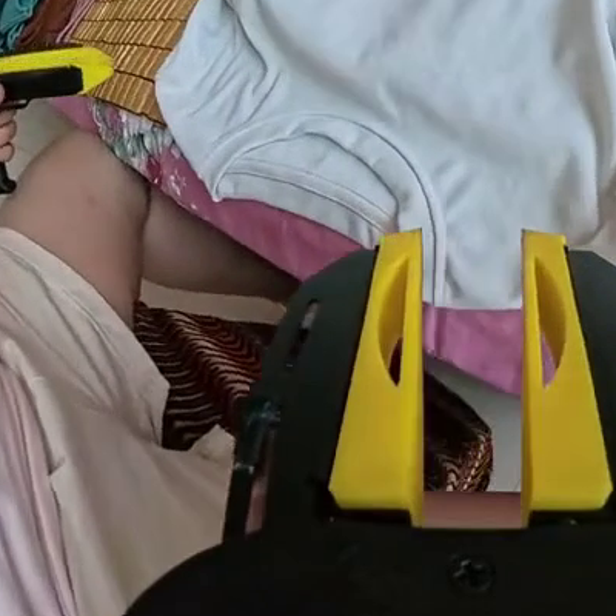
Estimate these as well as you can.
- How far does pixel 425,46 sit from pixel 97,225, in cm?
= 39.4
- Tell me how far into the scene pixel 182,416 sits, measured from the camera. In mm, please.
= 392
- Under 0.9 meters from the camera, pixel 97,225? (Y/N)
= Y.
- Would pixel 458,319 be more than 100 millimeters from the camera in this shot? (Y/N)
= Y.
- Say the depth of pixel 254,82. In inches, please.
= 15.0
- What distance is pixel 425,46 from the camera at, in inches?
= 11.0
